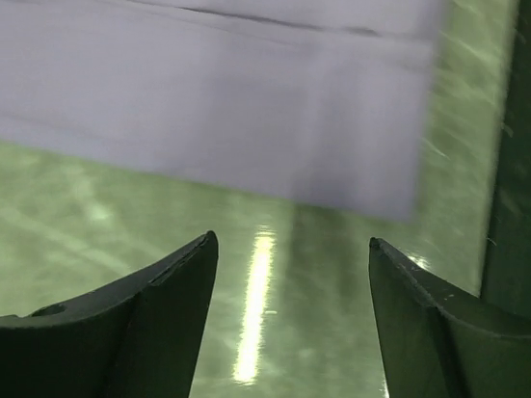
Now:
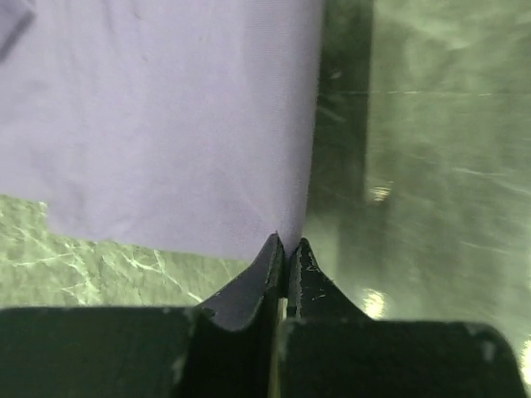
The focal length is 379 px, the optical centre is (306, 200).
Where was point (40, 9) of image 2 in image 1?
out of view
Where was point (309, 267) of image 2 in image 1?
on the gripper
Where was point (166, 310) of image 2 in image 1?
on the gripper
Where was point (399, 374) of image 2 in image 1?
on the gripper
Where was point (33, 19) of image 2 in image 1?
out of view
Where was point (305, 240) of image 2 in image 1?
on the gripper
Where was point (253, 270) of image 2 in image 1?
on the gripper
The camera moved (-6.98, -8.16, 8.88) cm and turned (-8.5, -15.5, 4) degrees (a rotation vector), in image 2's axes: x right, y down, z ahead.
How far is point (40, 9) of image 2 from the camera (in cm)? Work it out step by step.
In image 1: out of view, so can't triangulate
Depth by eye ≈ 24.2 cm
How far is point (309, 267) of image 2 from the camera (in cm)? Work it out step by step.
In image 1: it moves with the camera, so can't triangulate
Depth by eye ≈ 10.8 cm
